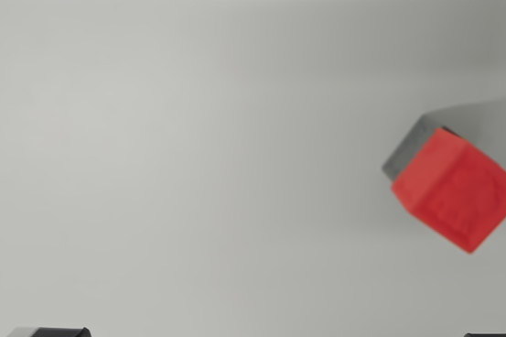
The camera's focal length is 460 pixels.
1. Poking the red cube located at (459, 189) so it moves away from the image's vertical centre line: right or left side?
left
2. Is the right half of the image free of the grey cube located at (412, 149)?
no
